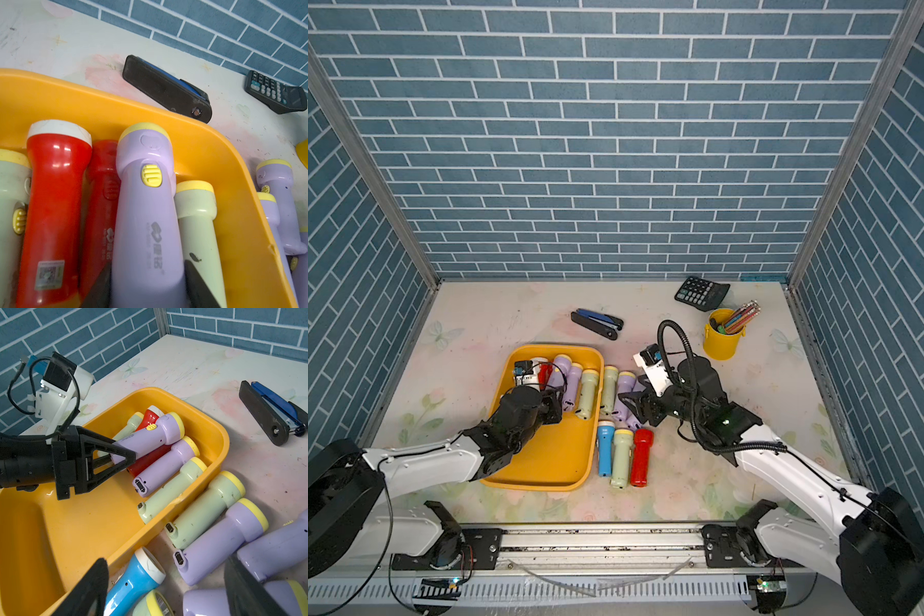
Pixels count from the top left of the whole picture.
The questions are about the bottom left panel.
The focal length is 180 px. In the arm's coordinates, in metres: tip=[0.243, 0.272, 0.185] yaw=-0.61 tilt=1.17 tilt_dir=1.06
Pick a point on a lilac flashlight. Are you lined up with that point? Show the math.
Lilac flashlight: pixel (152, 434)
Where the gripper would land, going straight down: (191, 596)
Error right in the picture ≈ -0.039 m
Error up in the picture ≈ 0.200 m
Picture right, in the arm's axes = (cos(yaw), sin(yaw)) = (cos(-0.61), sin(-0.61)) = (0.820, -0.573)
Picture up, in the arm's axes = (-sin(yaw), cos(yaw)) = (0.573, 0.820)
Move = error right · picture right + error up · picture up = -0.039 · (0.820, -0.573) + 0.200 · (0.573, 0.820) = (0.083, 0.186) m
New position = tip + move = (0.243, 0.272) + (0.083, 0.186) = (0.326, 0.458) m
Length of the move = √(0.083² + 0.186²) = 0.204 m
Lined up (within 0.02 m)? 0.204 ≥ 0.02, so no
